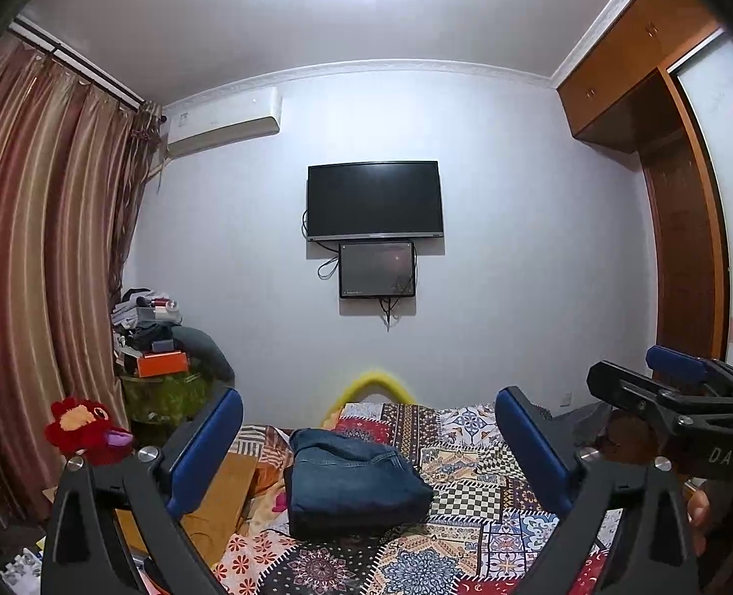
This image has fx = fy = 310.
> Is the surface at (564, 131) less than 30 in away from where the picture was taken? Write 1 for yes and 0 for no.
0
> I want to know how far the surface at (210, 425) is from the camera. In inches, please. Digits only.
3.7
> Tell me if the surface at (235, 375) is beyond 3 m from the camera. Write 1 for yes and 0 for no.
0
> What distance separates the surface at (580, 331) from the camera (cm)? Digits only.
159.7
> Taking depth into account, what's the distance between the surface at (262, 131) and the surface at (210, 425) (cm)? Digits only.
203.5
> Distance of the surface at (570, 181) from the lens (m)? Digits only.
1.577
